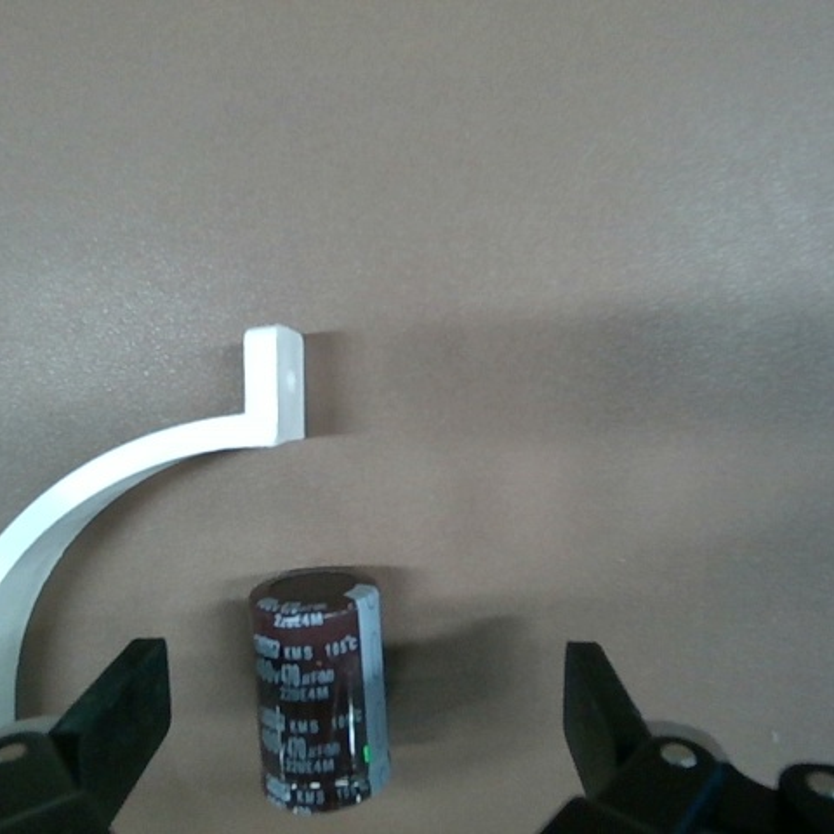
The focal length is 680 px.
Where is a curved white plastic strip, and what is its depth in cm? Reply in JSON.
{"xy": [73, 509], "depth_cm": 14.2}
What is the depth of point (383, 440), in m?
0.16
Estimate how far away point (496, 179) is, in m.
0.16
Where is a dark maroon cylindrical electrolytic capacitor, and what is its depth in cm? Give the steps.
Position in the image: (320, 687)
Endpoints: (257, 695), (385, 686)
Size in the image = √((385 - 257)² + (695 - 686)²) = 128 px
True size ≈ 2.8 cm
Distance = focal length · true size / size in the image = 680 · 2.8 / 128 = 14.9 cm
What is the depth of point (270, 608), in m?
0.14
